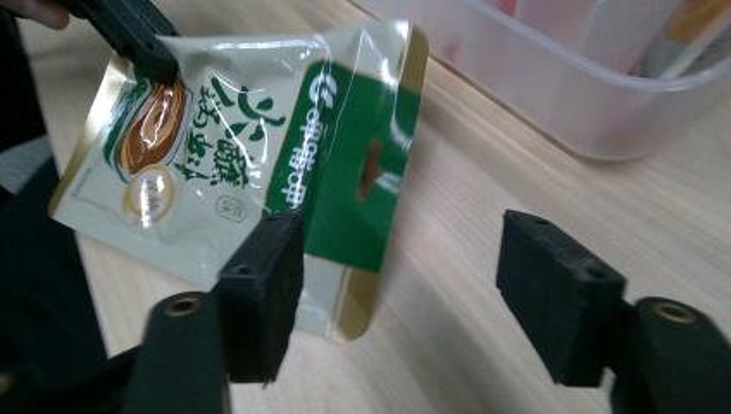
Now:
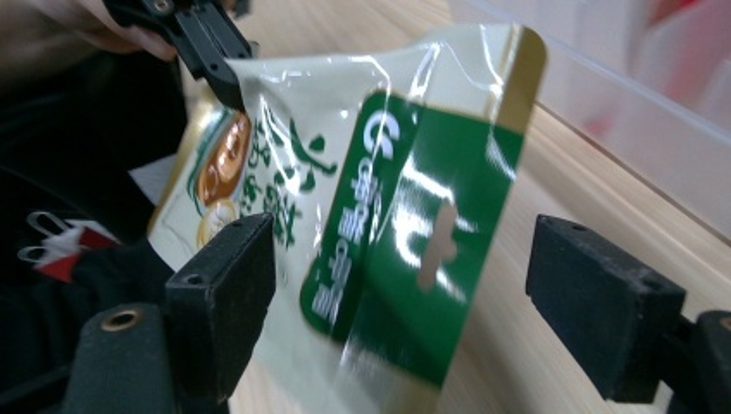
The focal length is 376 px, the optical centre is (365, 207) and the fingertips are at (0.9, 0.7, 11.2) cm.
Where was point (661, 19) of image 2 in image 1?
out of view
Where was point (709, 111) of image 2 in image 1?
[520, 15]
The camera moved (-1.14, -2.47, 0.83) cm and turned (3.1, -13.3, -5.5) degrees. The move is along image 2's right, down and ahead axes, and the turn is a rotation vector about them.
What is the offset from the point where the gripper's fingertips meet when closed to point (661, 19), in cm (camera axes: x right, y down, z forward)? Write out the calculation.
Match in image 1: out of view, so can't triangulate
Estimated depth ≈ 11.7 cm
Right of the camera = (x - centre x) · depth / focal length = (661 - 365) · 11.7 / 376 = 9.2 cm
Down from the camera = (y - centre y) · depth / focal length = (19 - 207) · 11.7 / 376 = -5.8 cm
From the fingertips = (right, down, depth) - fingertips = (9.2, -5.8, 11.7) - (0.9, 0.7, 11.2) = (8.3, -6.5, 0.5) cm
Is that point where the fingertips would close? no
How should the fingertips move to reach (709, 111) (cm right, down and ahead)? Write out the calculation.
Match in image 1: (520, 15)
Lens distortion: small
With the camera's turn undone = (520, 15) rotated by (-3.1, 13.3, 5.5) degrees = (649, 37)
Shift in y = 37 - 111 = -74 px
Pixels from centre = 37 - 207 = -170 px
Depth = (focal length · move down - pixels from centre · move ahead) / shift = (376 · (-2.47) - (-170) · 0.83) / (-74) = (-928.72 - (-141.1)) / (-74) = -787.62 / (-74) = 10.6 cm
Right of the camera = (x - centre x) · depth / focal length = (709 - 365) · 10.6 / 376 = 9.7 cm
Down from the camera = (y - centre y) · depth / focal length = (111 - 207) · 10.6 / 376 = -2.7 cm
From the fingertips = (right, down, depth) - fingertips = (9.7, -2.7, 10.6) - (0.9, 0.7, 11.2) = (8.8, -3.4, -0.6) cm
Is that point where the fingertips would close? no
